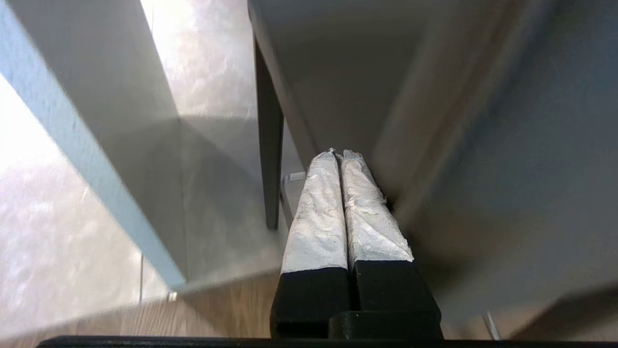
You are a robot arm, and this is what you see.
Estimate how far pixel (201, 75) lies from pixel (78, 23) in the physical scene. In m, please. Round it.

Approx. 0.92 metres

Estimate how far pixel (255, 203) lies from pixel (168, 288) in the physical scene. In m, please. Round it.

Approx. 0.30 metres

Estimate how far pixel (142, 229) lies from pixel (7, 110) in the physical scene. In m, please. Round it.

Approx. 0.97 metres

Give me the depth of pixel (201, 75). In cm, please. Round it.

Approx. 126 centimetres

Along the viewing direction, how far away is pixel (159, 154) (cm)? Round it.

Approx. 69 centimetres

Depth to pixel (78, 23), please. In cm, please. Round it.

Approx. 38 centimetres

